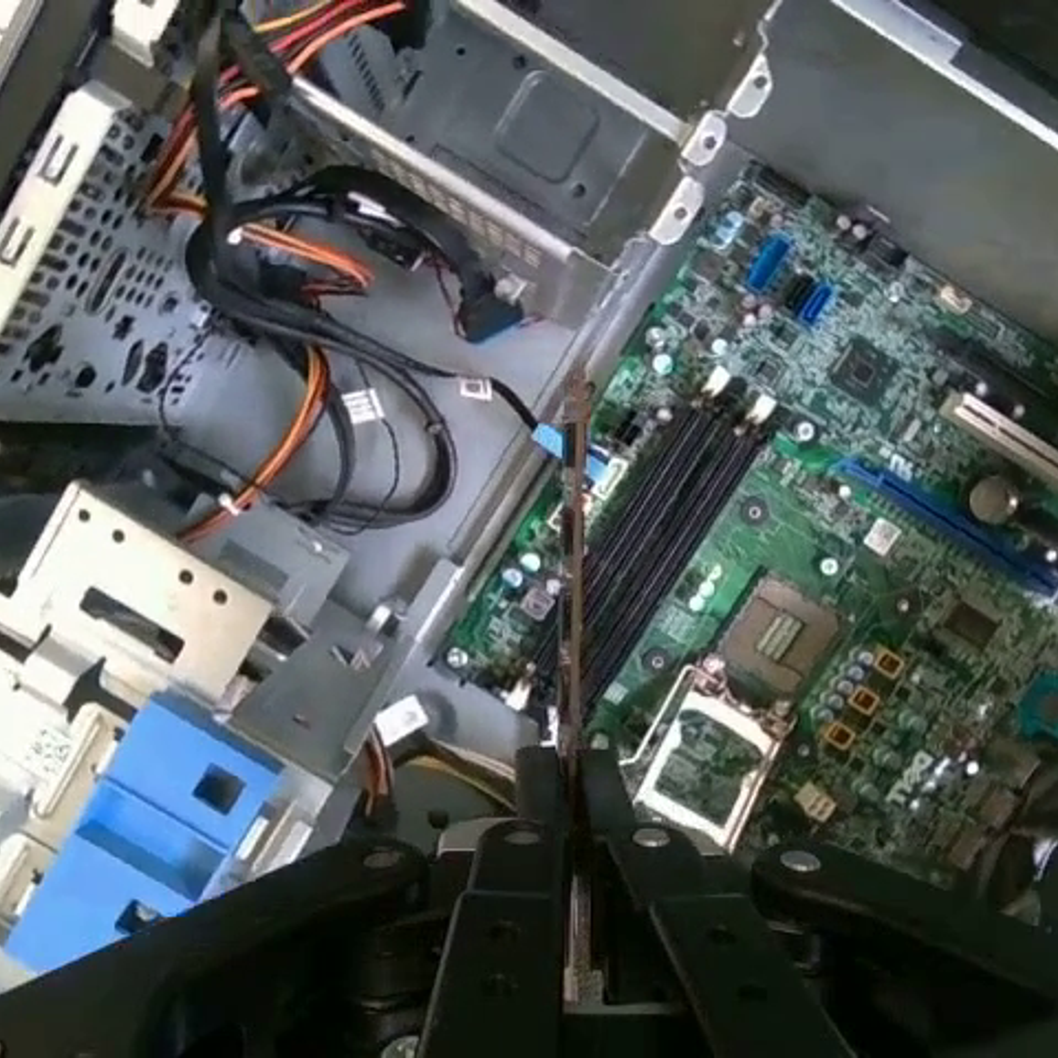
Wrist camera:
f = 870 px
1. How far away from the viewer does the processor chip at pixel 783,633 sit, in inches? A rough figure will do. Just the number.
15
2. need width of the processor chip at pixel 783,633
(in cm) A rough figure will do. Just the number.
4
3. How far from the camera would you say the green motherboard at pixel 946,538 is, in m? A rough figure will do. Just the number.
0.36
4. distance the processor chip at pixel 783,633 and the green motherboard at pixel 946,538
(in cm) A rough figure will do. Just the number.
8
